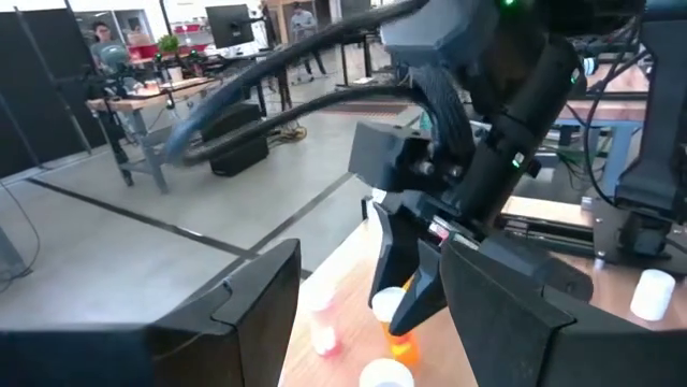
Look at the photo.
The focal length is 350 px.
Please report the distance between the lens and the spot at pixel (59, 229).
Depth: 279.3cm.
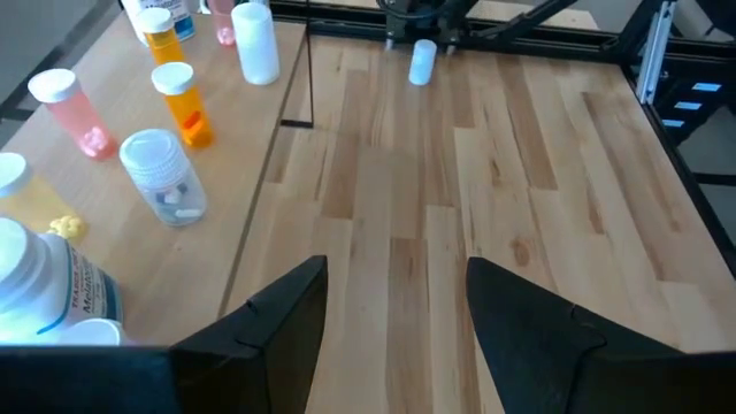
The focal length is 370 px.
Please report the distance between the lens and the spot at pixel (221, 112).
Depth: 32.1cm.
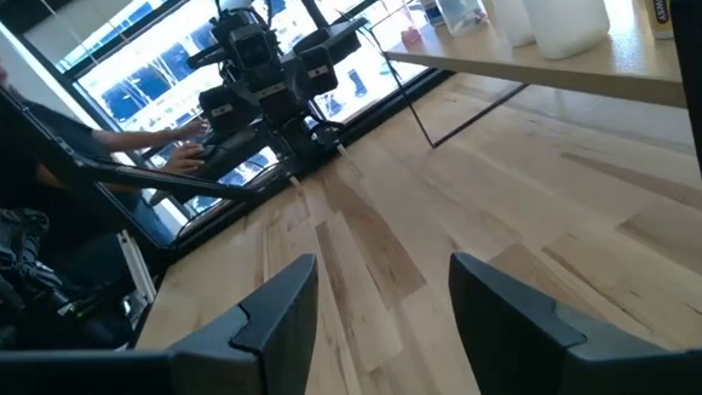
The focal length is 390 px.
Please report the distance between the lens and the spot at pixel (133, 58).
Depth: 282.6cm.
